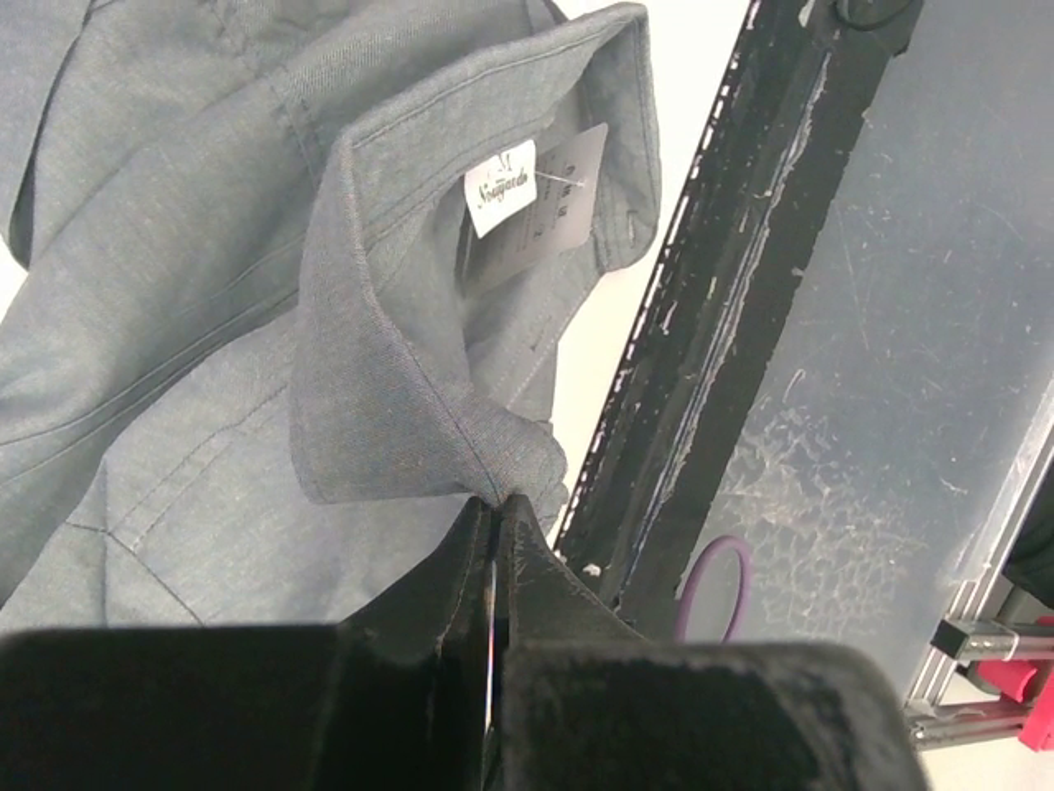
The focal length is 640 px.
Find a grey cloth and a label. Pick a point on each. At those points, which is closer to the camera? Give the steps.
Grey cloth: pixel (275, 152), depth ~ 21.5 cm
Label: pixel (554, 226), depth ~ 25.2 cm
Comparison: 21.5 < 25.2
Answer: grey cloth
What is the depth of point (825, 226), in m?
0.412
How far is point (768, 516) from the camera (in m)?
0.467
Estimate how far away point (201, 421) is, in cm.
23.7
